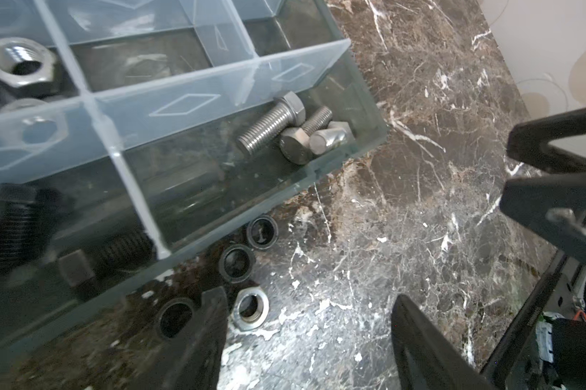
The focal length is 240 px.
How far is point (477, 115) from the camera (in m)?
0.330
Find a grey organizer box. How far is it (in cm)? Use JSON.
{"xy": [123, 122], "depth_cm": 11.0}
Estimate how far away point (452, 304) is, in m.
0.227
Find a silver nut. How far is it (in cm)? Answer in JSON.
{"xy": [20, 62], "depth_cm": 12.0}
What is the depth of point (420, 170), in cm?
25.1
